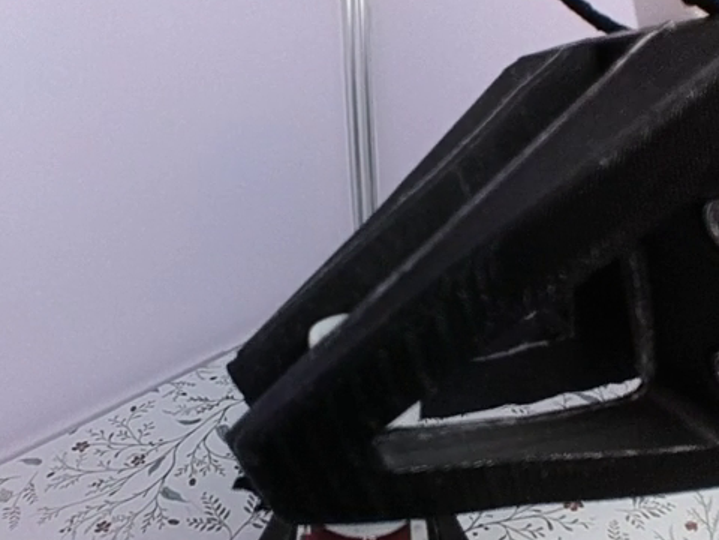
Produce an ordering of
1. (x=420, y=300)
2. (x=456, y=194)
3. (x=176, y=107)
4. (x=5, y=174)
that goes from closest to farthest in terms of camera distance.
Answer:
1. (x=420, y=300)
2. (x=456, y=194)
3. (x=5, y=174)
4. (x=176, y=107)

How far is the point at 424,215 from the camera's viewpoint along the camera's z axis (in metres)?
0.075

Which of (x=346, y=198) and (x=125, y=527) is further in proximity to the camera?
(x=346, y=198)

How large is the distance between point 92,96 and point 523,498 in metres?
0.553

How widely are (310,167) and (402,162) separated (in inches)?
5.63

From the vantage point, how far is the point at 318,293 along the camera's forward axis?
0.248ft

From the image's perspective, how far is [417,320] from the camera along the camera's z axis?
0.051m

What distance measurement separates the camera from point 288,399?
0.054 m

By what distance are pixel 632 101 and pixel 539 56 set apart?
4.2 centimetres

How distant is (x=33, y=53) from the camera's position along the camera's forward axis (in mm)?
408

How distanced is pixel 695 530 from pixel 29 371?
649 millimetres

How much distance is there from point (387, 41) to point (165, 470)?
25.51 inches

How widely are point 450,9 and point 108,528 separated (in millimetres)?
727

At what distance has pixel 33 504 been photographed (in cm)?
37.0

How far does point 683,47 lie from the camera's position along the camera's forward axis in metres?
0.048

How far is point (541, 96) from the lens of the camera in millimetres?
75

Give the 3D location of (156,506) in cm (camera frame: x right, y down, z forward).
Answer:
(-17.5, 20.3, 38.5)

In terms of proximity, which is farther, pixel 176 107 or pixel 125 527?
pixel 176 107

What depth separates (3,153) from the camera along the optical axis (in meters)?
0.409

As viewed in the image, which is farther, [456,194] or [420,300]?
[456,194]

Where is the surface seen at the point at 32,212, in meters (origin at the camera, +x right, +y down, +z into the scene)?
(-0.332, -0.059, 0.445)

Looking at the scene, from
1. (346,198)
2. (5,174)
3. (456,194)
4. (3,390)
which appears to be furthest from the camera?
(346,198)

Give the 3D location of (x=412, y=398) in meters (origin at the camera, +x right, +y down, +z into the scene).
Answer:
(0.006, 0.014, 0.053)
